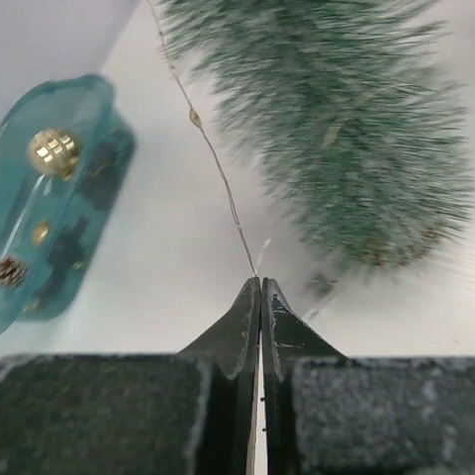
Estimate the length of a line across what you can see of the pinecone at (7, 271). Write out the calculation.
Actual size ≈ 4.2 cm
Opposite edges: (2, 286), (13, 257)
Size in the image = √((13 − 2)² + (286 − 257)²) = 31 px
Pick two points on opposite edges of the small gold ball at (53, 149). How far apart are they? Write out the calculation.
Actual size ≈ 6.8 cm
Opposite edges: (48, 175), (58, 129)
Size in the image = √((58 − 48)² + (175 − 129)²) = 47 px
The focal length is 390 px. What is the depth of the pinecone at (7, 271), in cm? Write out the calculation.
Depth = focal length × actual size ÷ size in the image = 390 × 4.2 ÷ 31 = 52.8 cm
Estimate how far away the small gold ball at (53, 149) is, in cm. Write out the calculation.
Depth = focal length × actual size ÷ size in the image = 390 × 6.8 ÷ 47 = 56.4 cm
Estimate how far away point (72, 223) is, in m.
0.468
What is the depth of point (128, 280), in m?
0.475
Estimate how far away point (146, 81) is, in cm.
61.4
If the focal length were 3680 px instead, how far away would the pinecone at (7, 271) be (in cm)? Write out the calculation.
Depth = focal length × actual size ÷ size in the image = 3680 × 4.2 ÷ 31 = 498.6 cm
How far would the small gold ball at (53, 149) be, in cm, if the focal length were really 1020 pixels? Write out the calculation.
Depth = focal length × actual size ÷ size in the image = 1020 × 6.8 ÷ 47 = 147.6 cm
